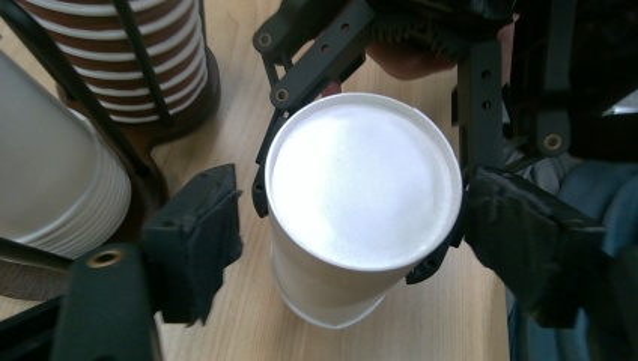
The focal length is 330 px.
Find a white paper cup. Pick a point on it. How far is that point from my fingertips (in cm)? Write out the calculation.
Where the fingertips would meet: pixel (348, 199), depth: about 11.2 cm
White paper cup: pixel (364, 187), depth: about 8.5 cm
Ahead = object depth - fingertip depth = 8.5 - 11.2 = -2.7 cm
Right of the fingertips: about 0.2 cm
Down from the fingertips: about -0.5 cm
Distance = sqrt(ahead^2 + right^2 + down^2) = sqrt((-2.7)^2 + 0.2^2 + (-0.5)^2) = 2.8 cm
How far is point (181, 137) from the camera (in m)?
0.23
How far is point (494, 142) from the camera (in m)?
0.11
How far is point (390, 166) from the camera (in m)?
0.09
